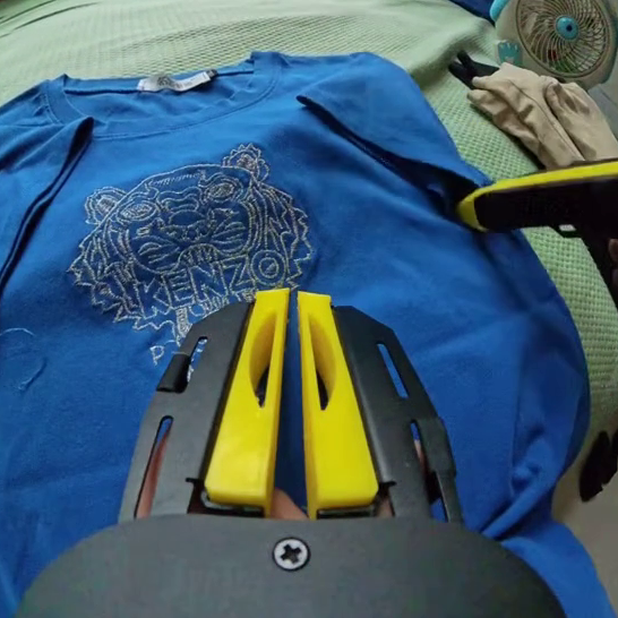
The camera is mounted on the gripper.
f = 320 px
Based on this photo, what's the distance between the point at <409, 37> and the point at <482, 475>?
Options: 61.1 cm | 87.4 cm | 42.8 cm
-> 61.1 cm
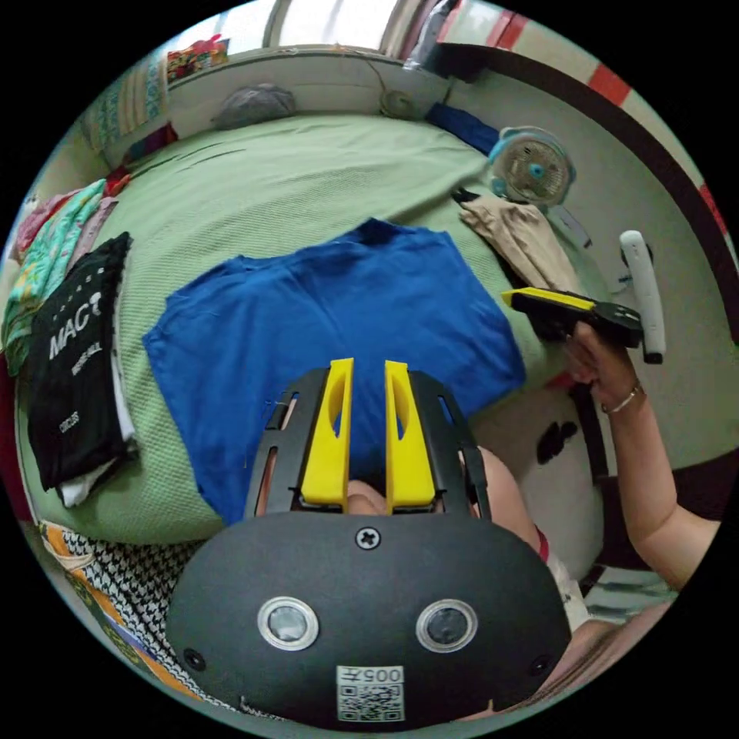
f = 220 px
Based on this photo, what's the distance between the point at <209, 466> and the point at <332, 489>?
Options: 38.4 cm | 60.0 cm | 24.6 cm
-> 24.6 cm
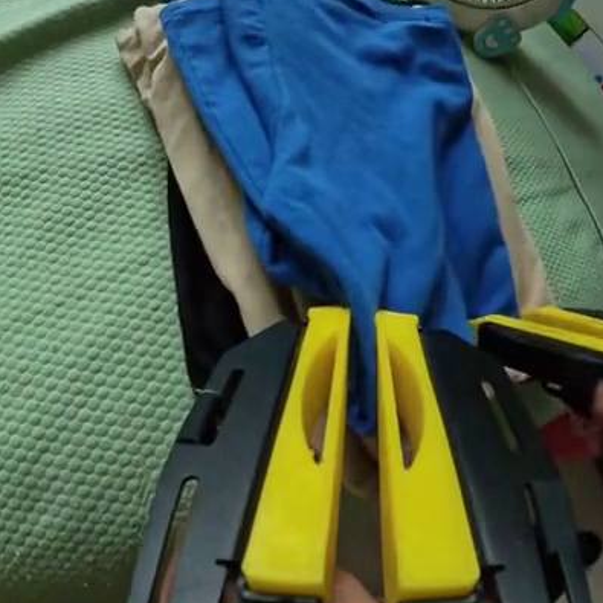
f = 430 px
Based on this photo, what's the distance between the point at <12, 260> and the point at <519, 559>?
Options: 16.1 cm | 30.0 cm
-> 30.0 cm
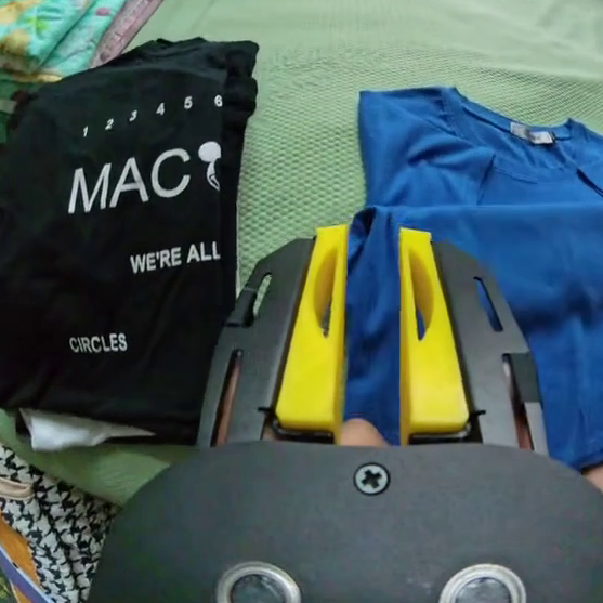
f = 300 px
Based on this photo, what's the distance between the point at <194, 11> and the point at <299, 165>?
Options: 29.4 cm | 84.9 cm | 50.0 cm
-> 50.0 cm
